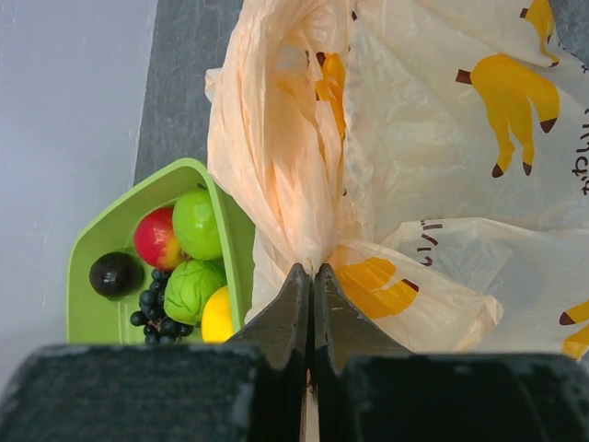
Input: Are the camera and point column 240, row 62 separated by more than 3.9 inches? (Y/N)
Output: Y
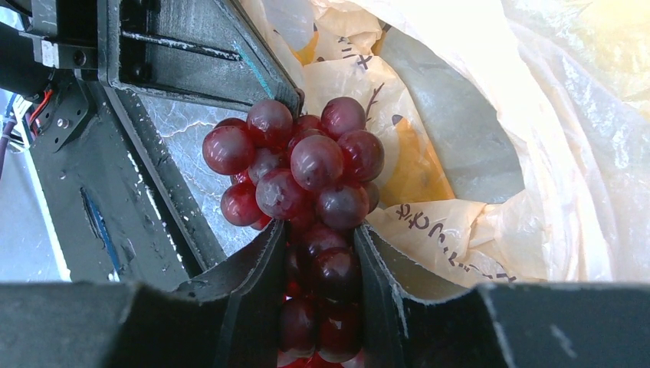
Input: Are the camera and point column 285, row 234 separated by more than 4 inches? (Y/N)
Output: Y
